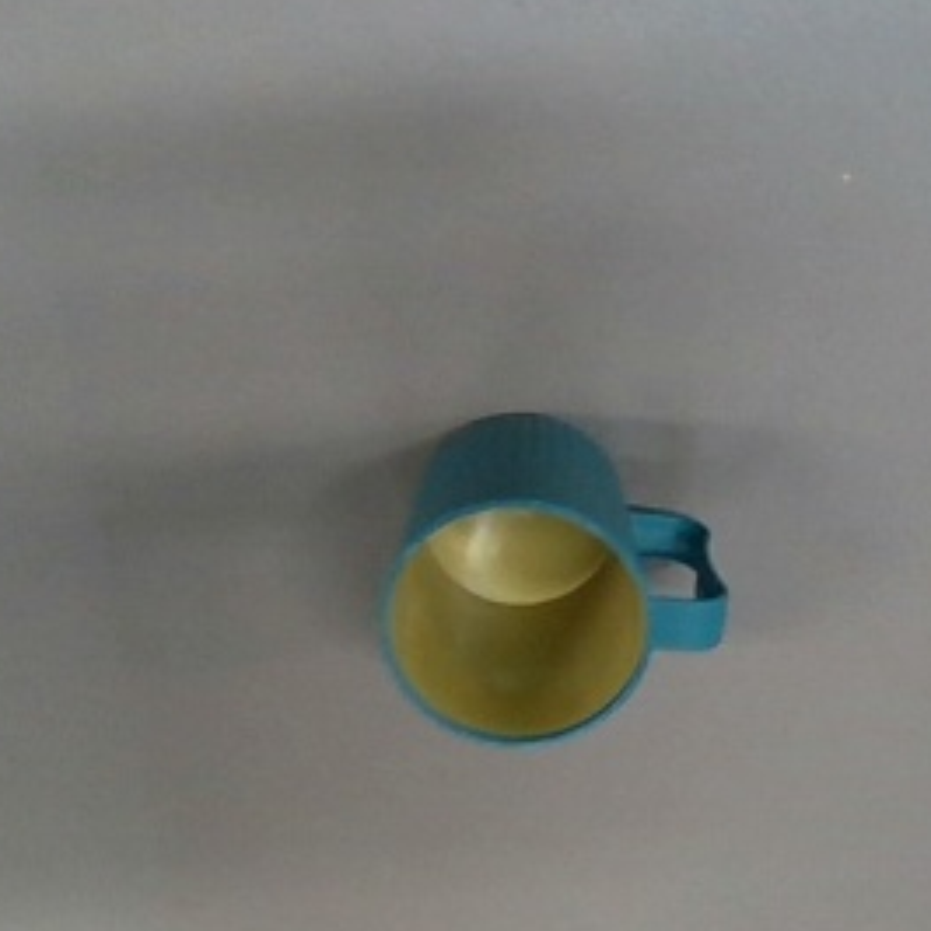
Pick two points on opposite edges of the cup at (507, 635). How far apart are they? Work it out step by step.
Real size ≈ 9.5 cm
Endpoints: (442, 721), (622, 488)
Apparent size = √((622 - 442)² + (721 - 488)²) = 294 px
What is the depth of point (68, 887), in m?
0.557
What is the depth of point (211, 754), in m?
0.535
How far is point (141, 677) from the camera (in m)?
0.522
